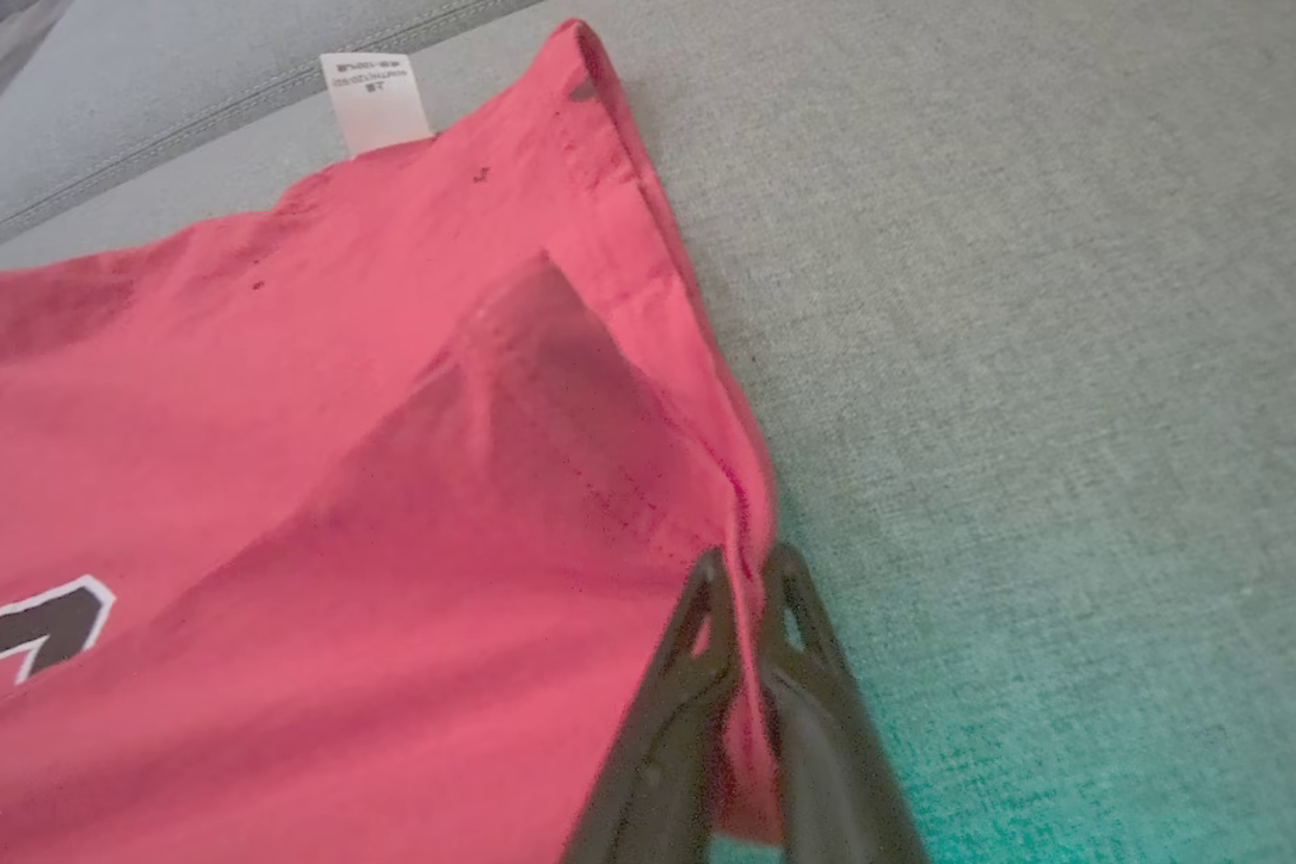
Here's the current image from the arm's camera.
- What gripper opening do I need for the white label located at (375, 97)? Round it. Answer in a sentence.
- To grasp the white label located at (375, 97), the gripper must open about 3 cm.
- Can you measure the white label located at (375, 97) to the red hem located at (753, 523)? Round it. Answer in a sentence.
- The straight-line distance between the white label located at (375, 97) and the red hem located at (753, 523) is 20 cm.
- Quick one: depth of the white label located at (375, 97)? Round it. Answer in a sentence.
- The white label located at (375, 97) lies at roughly 21 cm from the camera.
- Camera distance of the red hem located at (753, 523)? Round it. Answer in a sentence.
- The camera's distance to the red hem located at (753, 523) comes out to 11 cm.
